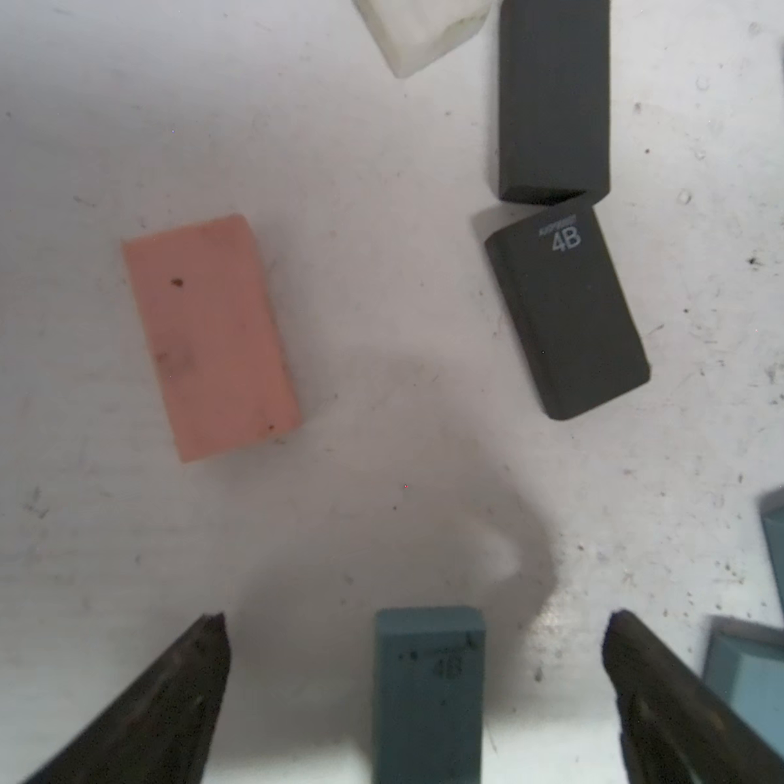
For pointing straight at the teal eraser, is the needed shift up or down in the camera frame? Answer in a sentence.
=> To point right at the teal eraser, the image-frame shift for the gripper is down.
